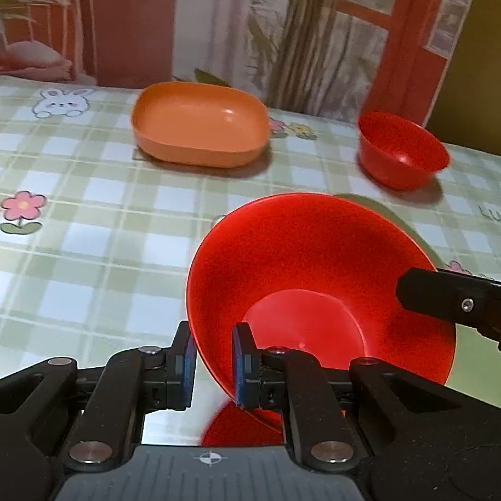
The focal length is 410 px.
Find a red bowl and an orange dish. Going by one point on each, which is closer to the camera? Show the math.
Red bowl: at (405, 166), depth ≈ 39.1 cm
Orange dish: at (180, 121), depth ≈ 46.2 cm
Compare the depths: 39.1 < 46.2
Closer to the camera: red bowl
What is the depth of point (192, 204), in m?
0.379
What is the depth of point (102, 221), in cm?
35.0
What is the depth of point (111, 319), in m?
0.285
